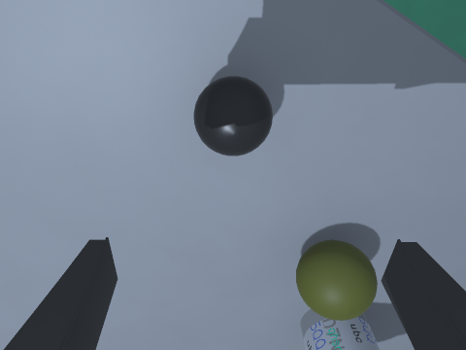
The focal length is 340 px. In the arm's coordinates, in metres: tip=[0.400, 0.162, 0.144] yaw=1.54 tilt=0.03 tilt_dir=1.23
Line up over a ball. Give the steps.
Ball: pixel (233, 116)
Going straight down, the gripper lands at: (233, 136)
Offset right in the picture ≈ 0.000 m
Offset up in the picture ≈ 0.010 m
Picture right, in the arm's axes = (cos(yaw), sin(yaw)) = (cos(1.54), sin(1.54)) = (0.031, 1.000)
Picture up, in the arm's axes = (-sin(yaw), cos(yaw)) = (-1.000, 0.031)
Move = offset right × picture right + offset up × picture up = 0.000 × (0.031, 1.000) + 0.010 × (-1.000, 0.031) = (-0.010, 0.000) m
Goal = tip + move = (0.400, 0.162) + (-0.010, 0.000) = (0.390, 0.162) m
Length of the move = √((-0.010)² + 0.000²) = 0.010 m
Lined up before the move (within 0.02 m)? 0.010 < 0.02, so yes
